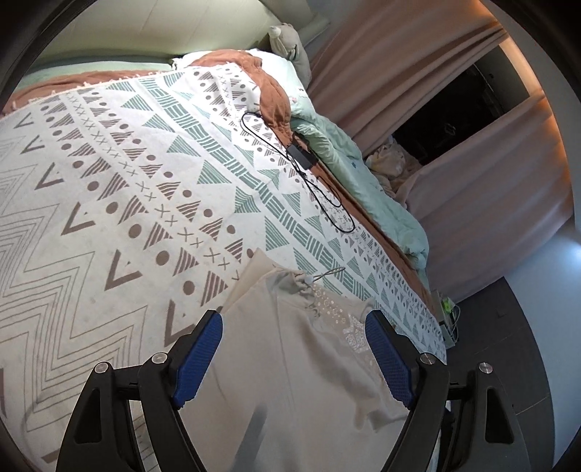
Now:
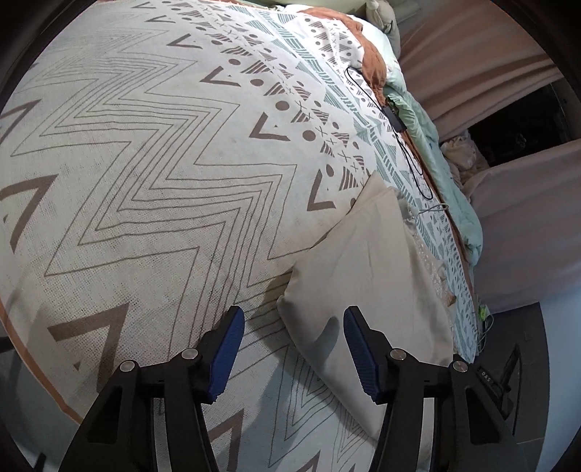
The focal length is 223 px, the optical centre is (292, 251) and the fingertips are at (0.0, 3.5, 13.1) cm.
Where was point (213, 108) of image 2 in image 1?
[73, 269]
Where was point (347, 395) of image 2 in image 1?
out of view
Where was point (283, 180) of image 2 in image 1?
[134, 331]
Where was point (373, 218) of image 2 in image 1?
[238, 322]
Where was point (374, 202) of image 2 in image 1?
[238, 304]
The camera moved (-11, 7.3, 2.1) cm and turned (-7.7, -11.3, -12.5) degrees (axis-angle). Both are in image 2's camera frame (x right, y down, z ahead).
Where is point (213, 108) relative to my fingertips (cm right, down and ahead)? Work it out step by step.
Match in image 1: (73, 269)
Lens distortion: too large to triangulate
Depth by eye ≈ 14.8 cm
Right of the camera ≈ -6.5 cm
Down from the camera ≈ -11.8 cm
From the fingertips = (right, down, depth) - fingertips = (-6.5, -11.8, 14.8) - (0.0, 3.5, 13.1) = (-6.5, -15.3, 1.7) cm
Between the fingers? no
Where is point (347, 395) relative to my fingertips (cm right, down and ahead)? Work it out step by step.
Match in image 1: out of view, so can't triangulate
Depth by eye ≈ 13.5 cm
Right of the camera ≈ 4.0 cm
Down from the camera ≈ 10.5 cm
From the fingertips = (right, down, depth) - fingertips = (4.0, 10.5, 13.5) - (0.0, 3.5, 13.1) = (4.0, 7.0, 0.4) cm
Between the fingers? no
